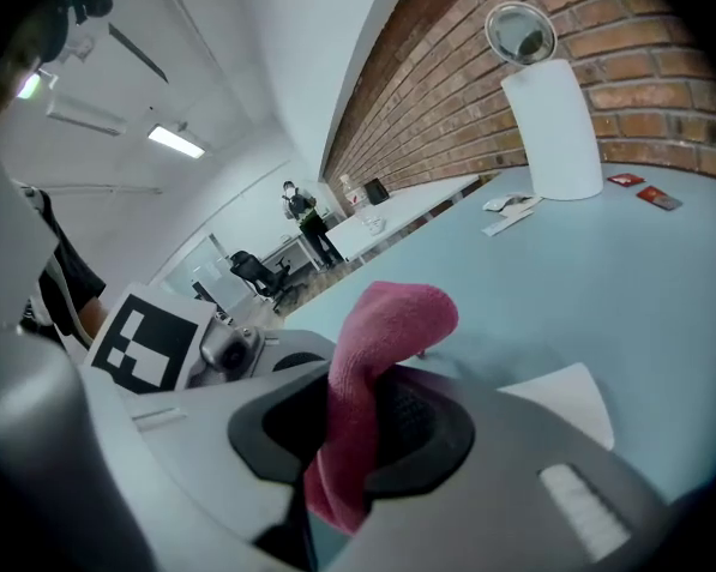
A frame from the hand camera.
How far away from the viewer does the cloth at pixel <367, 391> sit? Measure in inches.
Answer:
3.4 in or so.
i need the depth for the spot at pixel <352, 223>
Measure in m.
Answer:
The spot at pixel <352, 223> sits about 0.943 m away.
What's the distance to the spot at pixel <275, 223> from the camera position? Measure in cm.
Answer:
333.9 cm or so.
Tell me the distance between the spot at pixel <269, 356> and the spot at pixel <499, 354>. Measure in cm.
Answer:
Just about 17.3 cm.
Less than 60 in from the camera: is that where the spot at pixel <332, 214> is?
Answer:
No
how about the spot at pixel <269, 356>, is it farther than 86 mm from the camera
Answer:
Yes
